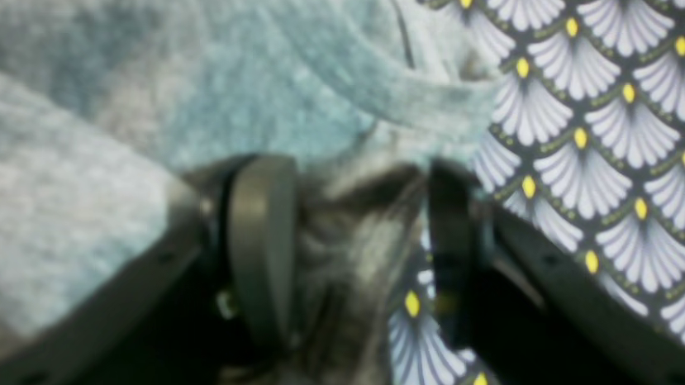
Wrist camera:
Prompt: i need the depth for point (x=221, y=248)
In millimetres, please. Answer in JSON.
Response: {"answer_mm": 85}

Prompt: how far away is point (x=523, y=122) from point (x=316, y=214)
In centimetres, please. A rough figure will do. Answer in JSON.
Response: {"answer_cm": 8}

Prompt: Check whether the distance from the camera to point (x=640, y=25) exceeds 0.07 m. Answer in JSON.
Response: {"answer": true}

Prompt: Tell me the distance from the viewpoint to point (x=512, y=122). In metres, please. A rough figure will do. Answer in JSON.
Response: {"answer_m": 0.14}

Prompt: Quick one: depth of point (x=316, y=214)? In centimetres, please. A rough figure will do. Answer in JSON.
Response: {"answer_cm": 11}

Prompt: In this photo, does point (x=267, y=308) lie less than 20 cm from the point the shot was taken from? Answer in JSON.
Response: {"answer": true}

